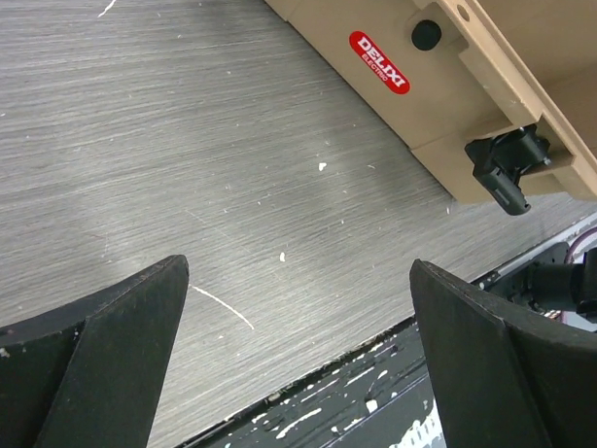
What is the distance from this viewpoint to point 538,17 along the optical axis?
433mm

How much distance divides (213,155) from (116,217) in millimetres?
100

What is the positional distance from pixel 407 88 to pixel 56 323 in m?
0.363

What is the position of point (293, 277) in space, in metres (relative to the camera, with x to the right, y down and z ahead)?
(-0.005, 0.052, 0.373)

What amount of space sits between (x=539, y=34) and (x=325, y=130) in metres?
0.292

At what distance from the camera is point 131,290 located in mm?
105

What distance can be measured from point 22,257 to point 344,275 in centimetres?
28.0

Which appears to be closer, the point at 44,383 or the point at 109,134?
the point at 44,383

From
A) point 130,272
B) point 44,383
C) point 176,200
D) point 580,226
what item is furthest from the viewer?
point 580,226

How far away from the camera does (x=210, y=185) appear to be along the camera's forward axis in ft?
1.142

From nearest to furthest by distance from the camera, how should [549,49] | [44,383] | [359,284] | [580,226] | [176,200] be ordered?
[44,383], [176,200], [359,284], [549,49], [580,226]

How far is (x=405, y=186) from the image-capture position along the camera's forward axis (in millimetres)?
449

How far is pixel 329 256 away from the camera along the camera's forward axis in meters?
0.393

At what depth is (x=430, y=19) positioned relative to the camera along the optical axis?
0.976ft

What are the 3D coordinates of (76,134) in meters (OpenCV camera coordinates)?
(-0.178, -0.072, 0.305)

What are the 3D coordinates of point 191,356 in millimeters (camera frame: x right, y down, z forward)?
(-91, 112, 324)

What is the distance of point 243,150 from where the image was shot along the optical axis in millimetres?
366

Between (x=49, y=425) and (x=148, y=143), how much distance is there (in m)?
0.291

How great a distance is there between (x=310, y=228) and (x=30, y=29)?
288mm

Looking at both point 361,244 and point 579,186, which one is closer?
point 579,186

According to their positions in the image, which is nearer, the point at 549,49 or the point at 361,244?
the point at 361,244

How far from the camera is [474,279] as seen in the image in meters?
0.485

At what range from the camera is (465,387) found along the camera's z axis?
0.099 meters
